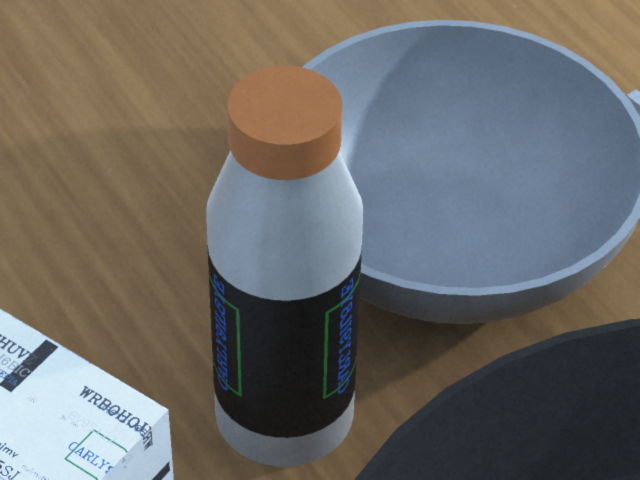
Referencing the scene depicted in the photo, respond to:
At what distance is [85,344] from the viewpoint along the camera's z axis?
58.2 centimetres

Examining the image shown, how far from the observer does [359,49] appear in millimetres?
620

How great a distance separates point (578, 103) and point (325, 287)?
6.44 inches

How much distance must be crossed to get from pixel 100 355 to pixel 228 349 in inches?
2.92

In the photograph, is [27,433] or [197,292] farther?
[197,292]

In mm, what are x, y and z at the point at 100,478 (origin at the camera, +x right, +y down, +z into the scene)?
(-56, 61, 459)

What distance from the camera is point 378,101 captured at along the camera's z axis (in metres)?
0.63

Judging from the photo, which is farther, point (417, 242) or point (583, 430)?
point (417, 242)

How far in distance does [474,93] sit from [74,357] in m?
0.21

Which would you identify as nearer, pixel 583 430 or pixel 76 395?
pixel 76 395

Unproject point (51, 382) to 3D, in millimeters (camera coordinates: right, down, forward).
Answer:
(-72, 38, 478)

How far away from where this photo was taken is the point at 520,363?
52.3 centimetres

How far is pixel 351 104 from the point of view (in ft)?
2.06

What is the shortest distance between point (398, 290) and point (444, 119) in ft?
0.36

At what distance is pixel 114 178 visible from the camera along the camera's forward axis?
0.63m

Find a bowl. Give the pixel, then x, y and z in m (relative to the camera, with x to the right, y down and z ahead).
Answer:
[482, 167], at (0.057, -0.026, 0.633)

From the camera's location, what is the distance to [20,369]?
0.48 m

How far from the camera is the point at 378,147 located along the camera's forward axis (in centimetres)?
63.1
